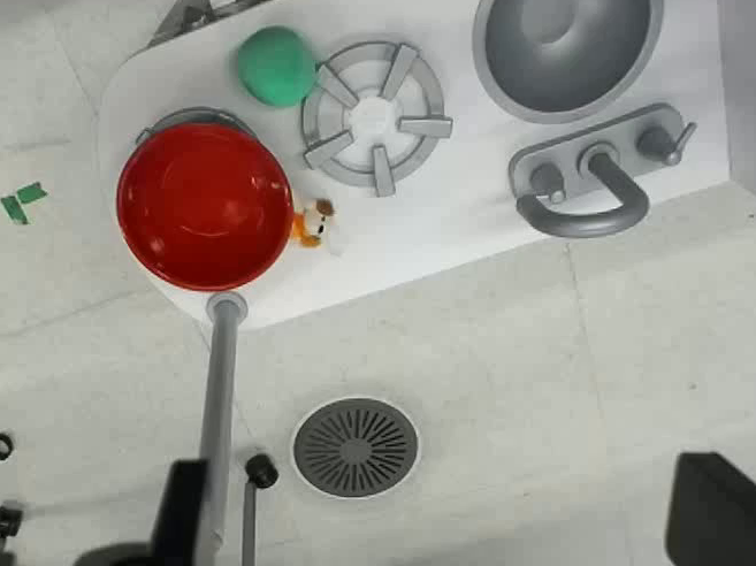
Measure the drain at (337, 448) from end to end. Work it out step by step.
Physical size ≈ 22.8 cm
Edge pixels: (292, 448), (417, 448)
Size in pixels = 417 - 292 = 125 px
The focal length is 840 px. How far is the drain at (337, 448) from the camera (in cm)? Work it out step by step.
Depth = focal length * physical size / size in pixels = 840 * 22.8 / 125 = 153.2 cm
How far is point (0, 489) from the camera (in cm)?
160.4
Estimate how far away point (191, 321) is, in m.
1.41
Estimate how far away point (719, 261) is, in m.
1.34
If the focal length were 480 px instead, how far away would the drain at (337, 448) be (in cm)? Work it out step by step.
Depth = focal length * physical size / size in pixels = 480 * 22.8 / 125 = 87.6 cm
